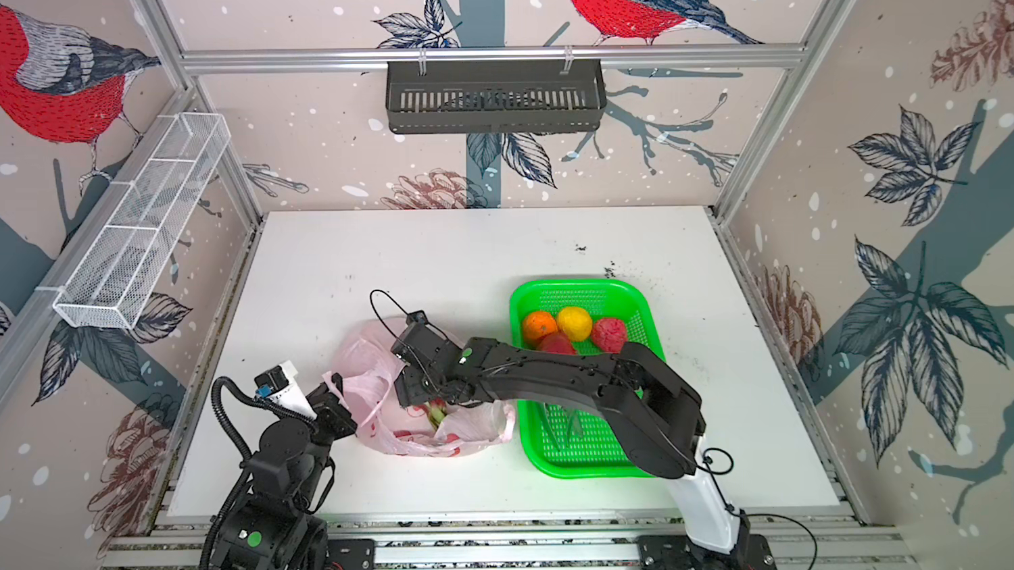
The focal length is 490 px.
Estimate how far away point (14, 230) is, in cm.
63.2
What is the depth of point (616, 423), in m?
0.511
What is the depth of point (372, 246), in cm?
120.1
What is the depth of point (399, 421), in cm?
89.7
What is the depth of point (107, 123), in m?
0.804
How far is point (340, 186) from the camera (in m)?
1.243
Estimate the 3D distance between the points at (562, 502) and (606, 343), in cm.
29.7
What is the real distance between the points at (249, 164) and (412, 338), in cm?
73.5
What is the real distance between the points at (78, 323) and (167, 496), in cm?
35.9
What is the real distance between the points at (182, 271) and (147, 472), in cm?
37.6
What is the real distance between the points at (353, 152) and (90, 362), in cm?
64.7
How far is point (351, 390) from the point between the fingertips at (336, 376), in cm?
3.2
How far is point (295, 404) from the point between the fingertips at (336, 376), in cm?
11.0
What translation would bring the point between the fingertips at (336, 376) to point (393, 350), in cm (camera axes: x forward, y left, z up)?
-6.5, -10.0, 5.5
